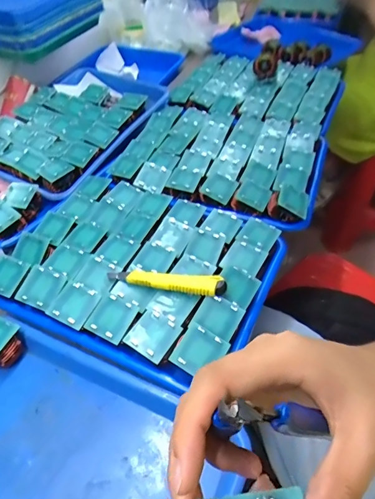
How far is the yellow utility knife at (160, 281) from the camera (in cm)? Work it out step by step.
Edge pixels: (109, 278), (227, 287)
Actual span parallel to the image plane ≈ 13.3 cm
Apparent span = sqrt((227 - 109)^2 + (287 - 278)^2) = 118 px
Focal length ≈ 370 px
Depth = focal length * actual span / apparent span = 370 * 13.3 / 118 = 41.7 cm
